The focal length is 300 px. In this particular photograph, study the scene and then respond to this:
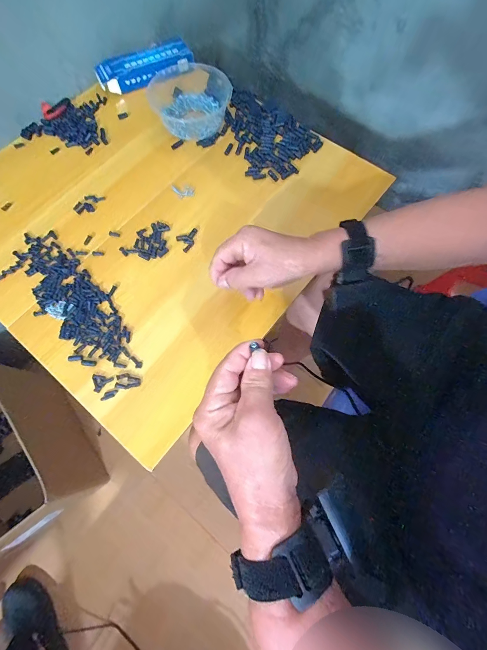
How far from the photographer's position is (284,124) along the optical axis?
53.9 centimetres

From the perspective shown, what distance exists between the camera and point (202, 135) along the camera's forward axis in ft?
1.749

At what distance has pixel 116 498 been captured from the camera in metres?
0.828

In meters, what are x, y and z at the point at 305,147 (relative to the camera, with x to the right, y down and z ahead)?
(0.110, -0.313, 0.530)

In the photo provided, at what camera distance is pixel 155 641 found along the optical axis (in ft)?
2.461

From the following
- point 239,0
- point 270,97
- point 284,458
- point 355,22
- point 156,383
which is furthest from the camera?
point 270,97

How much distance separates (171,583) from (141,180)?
967 mm

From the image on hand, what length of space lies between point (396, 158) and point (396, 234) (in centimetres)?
75.5

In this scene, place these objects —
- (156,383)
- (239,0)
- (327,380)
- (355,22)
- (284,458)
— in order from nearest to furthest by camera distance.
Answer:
(284,458) < (156,383) < (327,380) < (355,22) < (239,0)

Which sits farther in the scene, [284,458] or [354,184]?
[354,184]

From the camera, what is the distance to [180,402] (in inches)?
16.12

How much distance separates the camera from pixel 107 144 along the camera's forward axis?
0.536 metres

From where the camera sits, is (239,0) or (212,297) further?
(239,0)

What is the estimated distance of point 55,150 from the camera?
536 millimetres

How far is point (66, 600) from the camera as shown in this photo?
2.453ft

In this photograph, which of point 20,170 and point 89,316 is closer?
point 89,316

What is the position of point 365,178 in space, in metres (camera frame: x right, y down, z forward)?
(0.206, -0.248, 0.507)

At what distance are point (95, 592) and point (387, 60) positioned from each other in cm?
146.9

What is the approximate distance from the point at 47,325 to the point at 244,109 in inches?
19.89

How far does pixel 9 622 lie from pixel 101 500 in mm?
312

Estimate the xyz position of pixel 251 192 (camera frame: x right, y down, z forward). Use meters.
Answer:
(0.013, -0.224, 0.507)

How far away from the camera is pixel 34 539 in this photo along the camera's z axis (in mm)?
780

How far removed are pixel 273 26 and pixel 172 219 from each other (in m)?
0.649
